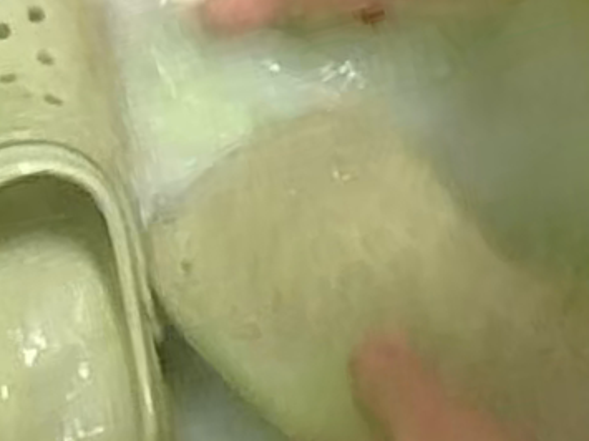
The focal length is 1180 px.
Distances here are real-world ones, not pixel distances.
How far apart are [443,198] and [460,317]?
0.058 meters

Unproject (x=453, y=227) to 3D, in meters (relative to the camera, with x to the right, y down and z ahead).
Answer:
(0.056, 0.003, 0.416)

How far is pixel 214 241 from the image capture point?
1.460 feet

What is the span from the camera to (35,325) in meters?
0.473

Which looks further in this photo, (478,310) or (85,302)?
(85,302)

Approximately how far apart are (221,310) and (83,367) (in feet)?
0.282

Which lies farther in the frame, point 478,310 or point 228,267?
point 228,267

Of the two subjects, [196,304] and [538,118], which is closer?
[196,304]

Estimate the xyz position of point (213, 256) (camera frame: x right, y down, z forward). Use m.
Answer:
(-0.030, 0.013, 0.438)

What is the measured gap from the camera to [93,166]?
1.413ft

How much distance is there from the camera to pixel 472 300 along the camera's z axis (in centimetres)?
38.8

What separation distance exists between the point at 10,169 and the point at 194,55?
5.55 inches

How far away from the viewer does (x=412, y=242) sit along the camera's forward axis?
0.414 meters

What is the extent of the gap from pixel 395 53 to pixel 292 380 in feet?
0.644

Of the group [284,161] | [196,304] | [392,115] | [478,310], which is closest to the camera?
[478,310]

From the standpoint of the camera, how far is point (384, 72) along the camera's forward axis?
53.1 cm

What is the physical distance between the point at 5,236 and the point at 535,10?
0.243 metres

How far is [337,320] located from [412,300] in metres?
0.026

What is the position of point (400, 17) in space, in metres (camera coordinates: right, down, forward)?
(0.048, -0.092, 0.533)

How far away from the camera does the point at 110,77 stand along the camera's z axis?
49.5 cm

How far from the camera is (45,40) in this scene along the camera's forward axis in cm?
48.2

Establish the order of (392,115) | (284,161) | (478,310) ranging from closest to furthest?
(478,310) → (284,161) → (392,115)

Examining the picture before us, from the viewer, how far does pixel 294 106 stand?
0.530m
